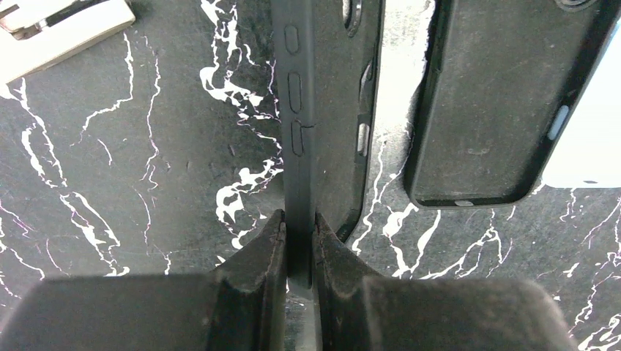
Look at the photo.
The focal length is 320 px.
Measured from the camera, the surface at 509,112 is 16.5 centimeters away.
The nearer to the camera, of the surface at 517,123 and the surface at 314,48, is the surface at 314,48.
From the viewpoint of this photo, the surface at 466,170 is 18.4 centimeters away.
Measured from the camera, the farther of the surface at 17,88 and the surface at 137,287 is the surface at 17,88.
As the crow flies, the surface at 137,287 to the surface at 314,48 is 7.4 centimeters.
